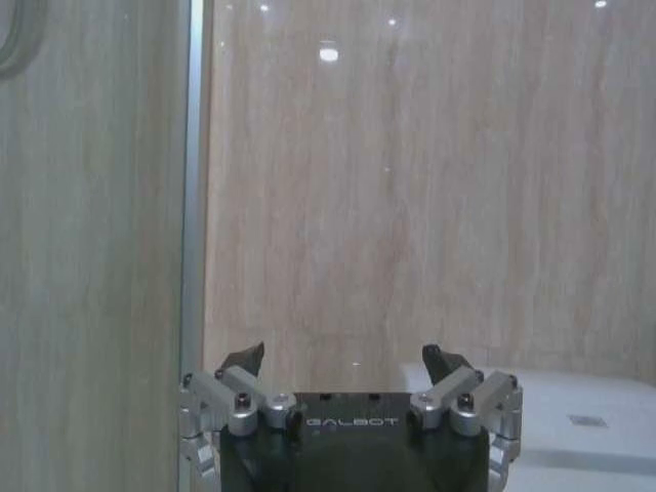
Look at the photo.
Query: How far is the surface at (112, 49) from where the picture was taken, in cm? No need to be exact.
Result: 61 cm.
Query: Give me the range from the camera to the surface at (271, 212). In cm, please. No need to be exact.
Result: 65 cm, roughly.
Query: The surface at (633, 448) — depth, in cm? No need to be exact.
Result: About 39 cm.
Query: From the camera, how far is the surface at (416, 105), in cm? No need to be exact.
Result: Roughly 64 cm from the viewpoint.
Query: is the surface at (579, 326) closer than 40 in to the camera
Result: yes
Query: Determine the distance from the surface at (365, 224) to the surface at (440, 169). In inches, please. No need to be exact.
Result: 7 in or so.
